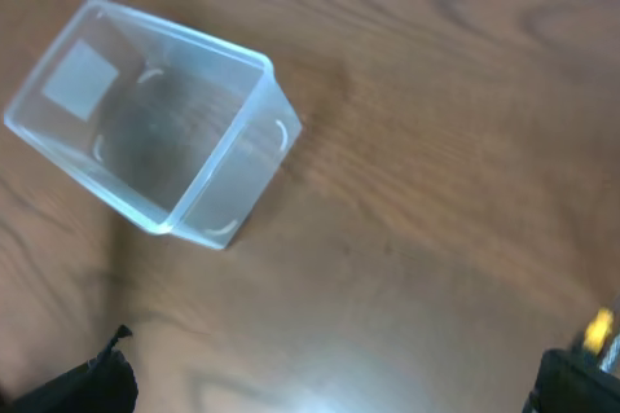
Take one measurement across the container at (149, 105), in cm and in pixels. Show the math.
Physical span ≈ 18.6 cm
Opposite edges: (101, 199), (211, 37)
Apparent span = √((211 − 101)² + (199 − 37)²) = 196 px
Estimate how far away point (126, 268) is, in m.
0.48
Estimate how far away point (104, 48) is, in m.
0.53
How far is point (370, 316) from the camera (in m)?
0.36
